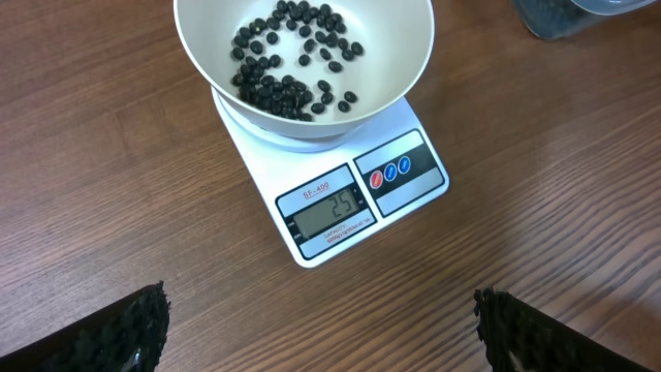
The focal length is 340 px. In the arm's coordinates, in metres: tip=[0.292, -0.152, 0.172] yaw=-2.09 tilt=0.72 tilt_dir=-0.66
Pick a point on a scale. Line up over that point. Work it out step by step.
Scale: pixel (343, 184)
Going straight down, the gripper lands at: (302, 285)
Gap right in the picture ≈ 0.030 m
Gap up in the picture ≈ 0.081 m
Picture right, in the arm's axes = (cos(yaw), sin(yaw)) = (cos(-2.09), sin(-2.09)) = (-0.496, -0.868)
Picture up, in the arm's axes = (-sin(yaw), cos(yaw)) = (0.868, -0.496)
Move = gap right · picture right + gap up · picture up = 0.030 · (-0.496, -0.868) + 0.081 · (0.868, -0.496) = (0.055, -0.066) m
New position = tip + move = (0.292, -0.152) + (0.055, -0.066) = (0.347, -0.218) m
Distance to move = √(0.055² + (-0.066)²) = 0.086 m
Lined up already (within 0.02 m)? 0.086 ≥ 0.02, so no
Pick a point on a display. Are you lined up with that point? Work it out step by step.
Display: pixel (338, 207)
Going straight down, the gripper lands at: (302, 285)
Gap right in the picture ≈ 0.027 m
Gap up in the picture ≈ 0.062 m
Picture right, in the arm's axes = (cos(yaw), sin(yaw)) = (cos(-2.09), sin(-2.09)) = (-0.496, -0.868)
Picture up, in the arm's axes = (-sin(yaw), cos(yaw)) = (0.868, -0.496)
Move = gap right · picture right + gap up · picture up = 0.027 · (-0.496, -0.868) + 0.062 · (0.868, -0.496) = (0.040, -0.054) m
New position = tip + move = (0.292, -0.152) + (0.040, -0.054) = (0.332, -0.206) m
Distance to move = √(0.040² + (-0.054)²) = 0.067 m
Lined up (within 0.02 m)? 0.067 ≥ 0.02, so no
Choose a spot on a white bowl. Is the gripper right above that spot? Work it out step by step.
White bowl: pixel (388, 24)
Going straight down, the gripper lands at: (302, 285)
Gap right in the picture ≈ 0.060 m
Gap up in the picture ≈ 0.203 m
Picture right, in the arm's axes = (cos(yaw), sin(yaw)) = (cos(-2.09), sin(-2.09)) = (-0.496, -0.868)
Picture up, in the arm's axes = (-sin(yaw), cos(yaw)) = (0.868, -0.496)
Move = gap right · picture right + gap up · picture up = 0.060 · (-0.496, -0.868) + 0.203 · (0.868, -0.496) = (0.146, -0.153) m
New position = tip + move = (0.292, -0.152) + (0.146, -0.153) = (0.438, -0.305) m
Distance to move = √(0.146² + (-0.153)²) = 0.211 m
Lined up (within 0.02 m)? 0.211 ≥ 0.02, so no
